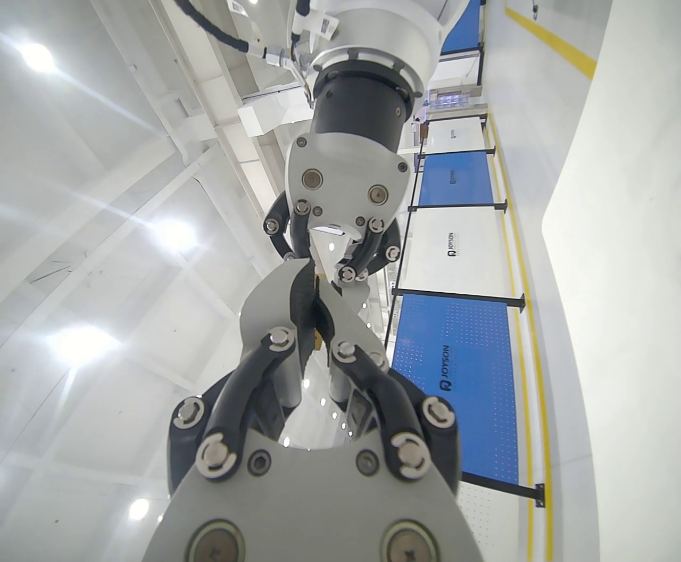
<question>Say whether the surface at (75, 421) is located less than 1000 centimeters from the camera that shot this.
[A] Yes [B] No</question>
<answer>[A] Yes</answer>
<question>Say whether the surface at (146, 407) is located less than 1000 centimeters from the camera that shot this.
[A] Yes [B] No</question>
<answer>[A] Yes</answer>
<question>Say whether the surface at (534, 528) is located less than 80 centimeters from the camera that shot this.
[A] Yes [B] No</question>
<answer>[B] No</answer>
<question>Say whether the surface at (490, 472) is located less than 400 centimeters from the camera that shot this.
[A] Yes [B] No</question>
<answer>[A] Yes</answer>
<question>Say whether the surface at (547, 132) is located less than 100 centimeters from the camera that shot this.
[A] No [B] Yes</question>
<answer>[A] No</answer>
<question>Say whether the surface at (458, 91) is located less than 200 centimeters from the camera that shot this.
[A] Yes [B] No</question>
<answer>[B] No</answer>
